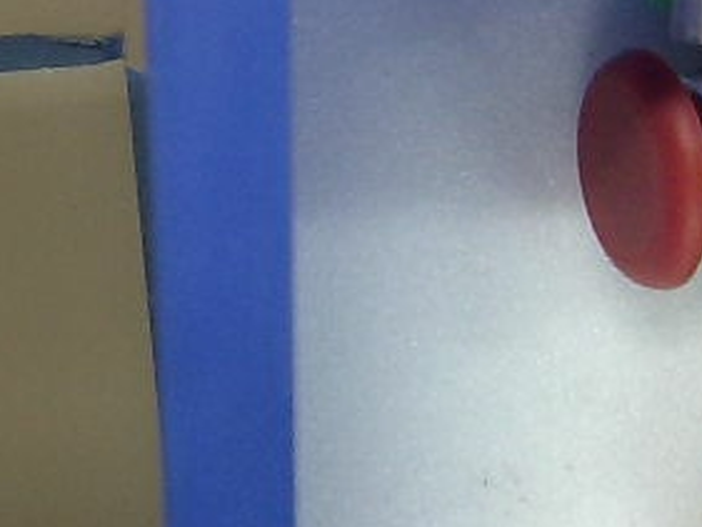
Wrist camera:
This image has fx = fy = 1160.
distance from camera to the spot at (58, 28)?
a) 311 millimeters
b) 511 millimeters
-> a)
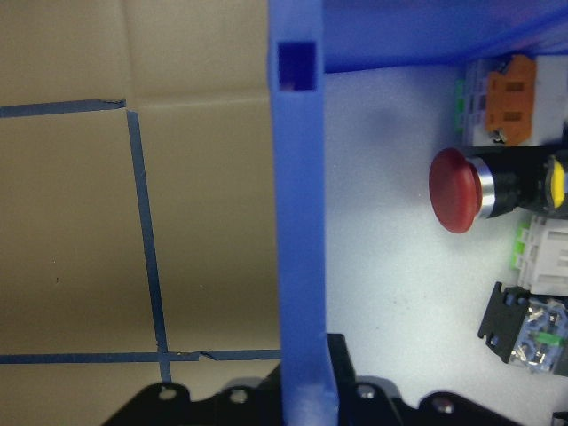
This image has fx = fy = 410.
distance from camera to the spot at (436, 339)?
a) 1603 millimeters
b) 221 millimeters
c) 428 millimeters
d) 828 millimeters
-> b)
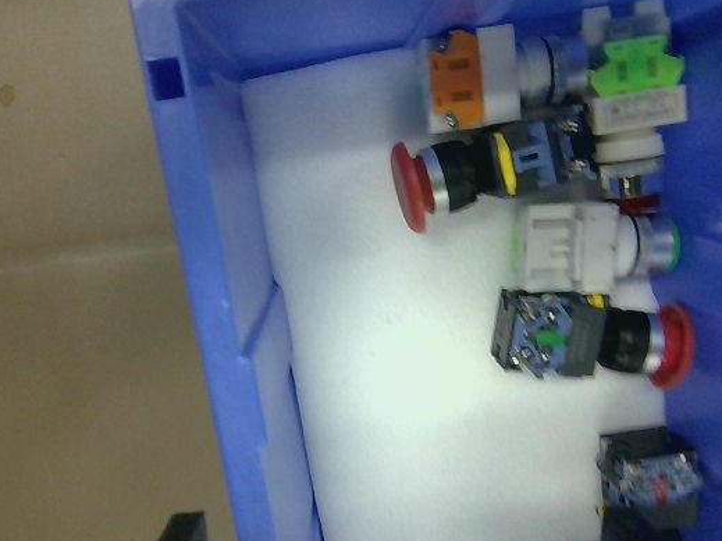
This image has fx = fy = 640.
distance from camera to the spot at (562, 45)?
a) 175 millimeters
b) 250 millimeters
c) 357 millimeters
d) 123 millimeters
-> b)
